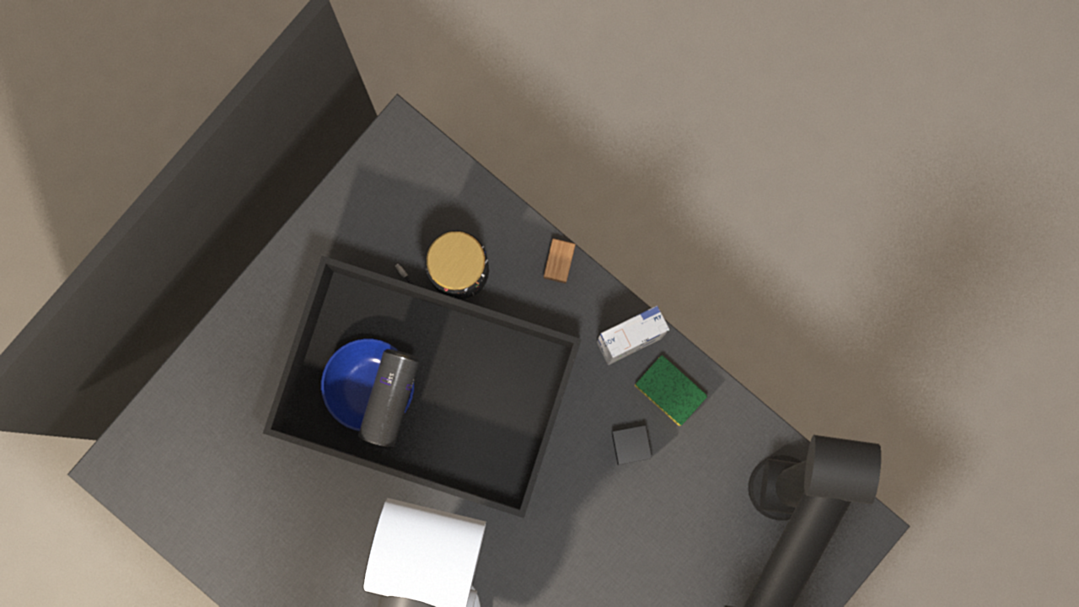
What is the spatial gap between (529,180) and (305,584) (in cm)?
119.4

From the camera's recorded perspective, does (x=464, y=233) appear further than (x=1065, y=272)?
No

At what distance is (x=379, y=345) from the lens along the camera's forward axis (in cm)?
299.4

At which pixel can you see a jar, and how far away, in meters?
[457, 265], 2.901 meters

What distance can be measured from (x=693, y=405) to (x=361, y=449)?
0.481 m

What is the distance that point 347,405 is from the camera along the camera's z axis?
300.7cm

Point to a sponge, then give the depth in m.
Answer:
(671, 390), 2.992 m

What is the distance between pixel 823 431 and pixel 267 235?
1104 millimetres

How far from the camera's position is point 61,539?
389.6 cm

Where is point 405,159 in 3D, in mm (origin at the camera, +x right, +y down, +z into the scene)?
(-195, -209, 3049)

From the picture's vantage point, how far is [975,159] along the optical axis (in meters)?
3.964

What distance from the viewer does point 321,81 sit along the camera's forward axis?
10.218ft

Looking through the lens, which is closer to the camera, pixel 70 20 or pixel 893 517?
pixel 893 517

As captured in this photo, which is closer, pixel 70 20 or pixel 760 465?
pixel 760 465

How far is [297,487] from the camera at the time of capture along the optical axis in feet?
9.869

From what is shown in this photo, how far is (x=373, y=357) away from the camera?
9.885 ft

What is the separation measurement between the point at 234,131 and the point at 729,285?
132.8 cm

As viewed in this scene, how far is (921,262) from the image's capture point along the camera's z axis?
3946 millimetres

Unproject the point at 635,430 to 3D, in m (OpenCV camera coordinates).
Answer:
(0.136, 0.180, 2.969)
